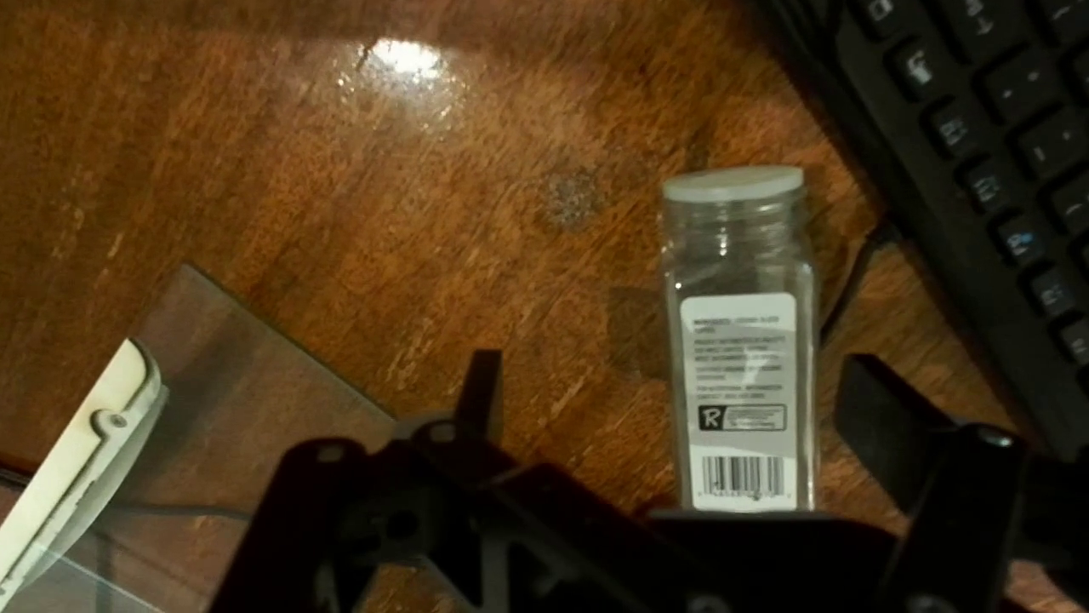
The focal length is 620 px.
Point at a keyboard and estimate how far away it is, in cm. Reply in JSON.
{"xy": [947, 79], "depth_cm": 16.7}
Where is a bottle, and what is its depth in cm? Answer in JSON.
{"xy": [738, 275], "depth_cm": 17.2}
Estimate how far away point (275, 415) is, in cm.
26.0
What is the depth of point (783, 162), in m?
0.200
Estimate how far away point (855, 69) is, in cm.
16.9
